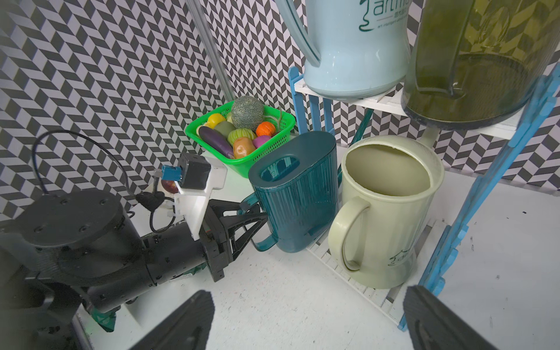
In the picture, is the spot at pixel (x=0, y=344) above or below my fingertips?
Below.
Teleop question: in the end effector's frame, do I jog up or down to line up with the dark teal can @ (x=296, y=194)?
Down.
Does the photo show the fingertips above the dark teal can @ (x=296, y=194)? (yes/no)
No.
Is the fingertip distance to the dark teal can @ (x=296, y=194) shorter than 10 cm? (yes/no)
No.
